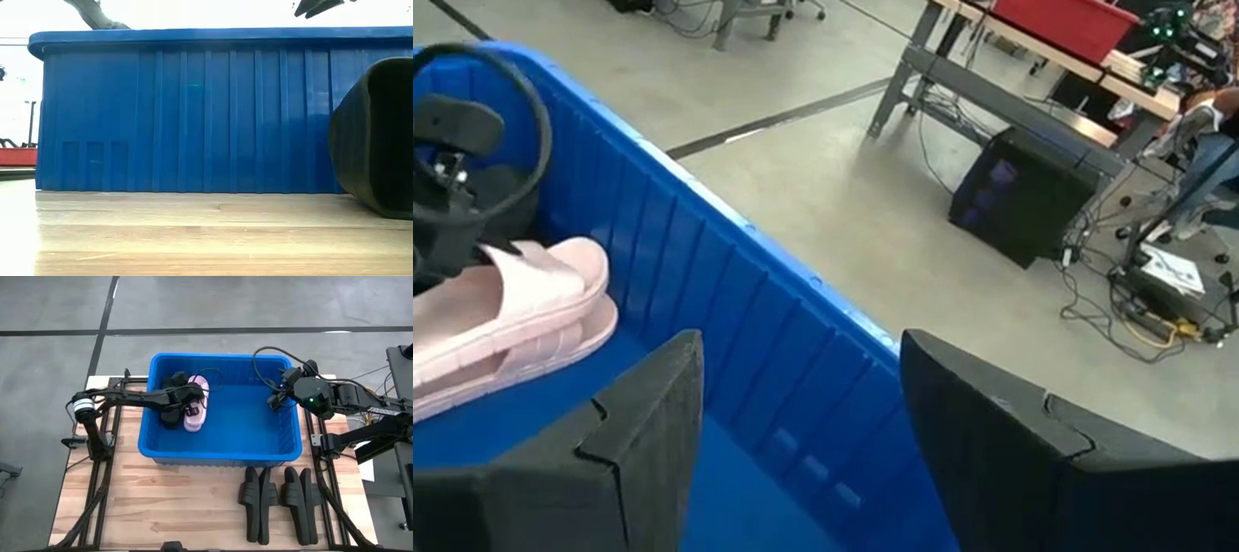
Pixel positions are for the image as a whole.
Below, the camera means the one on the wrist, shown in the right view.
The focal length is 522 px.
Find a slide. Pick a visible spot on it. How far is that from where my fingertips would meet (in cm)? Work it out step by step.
Where the fingertips would meet: pixel (815, 351), depth: about 10.9 cm
Slide: pixel (468, 337), depth: about 39.2 cm
Forward = object depth - fingertip depth = 39.2 - 10.9 = 28.3 cm
Right of the fingertips: about -23.6 cm
Down from the fingertips: about 3.8 cm
Straight-line distance = sqrt(forward^2 + right^2 + down^2) = sqrt(28.3^2 + (-23.6)^2 + 3.8^2) = 37.0 cm
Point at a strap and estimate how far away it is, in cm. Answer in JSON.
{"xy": [539, 273], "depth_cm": 41.5}
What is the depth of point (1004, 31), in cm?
240.8
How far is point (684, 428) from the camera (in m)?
0.085
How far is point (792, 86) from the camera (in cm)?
331.6
